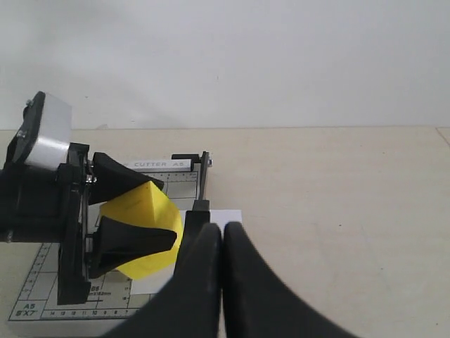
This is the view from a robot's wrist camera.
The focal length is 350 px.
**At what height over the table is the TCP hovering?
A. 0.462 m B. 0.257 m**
B.

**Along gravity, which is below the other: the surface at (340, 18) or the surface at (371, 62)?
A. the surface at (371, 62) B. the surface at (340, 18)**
A.

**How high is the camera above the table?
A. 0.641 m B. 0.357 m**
B.

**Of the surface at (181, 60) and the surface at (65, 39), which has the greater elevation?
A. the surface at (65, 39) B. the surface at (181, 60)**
A.

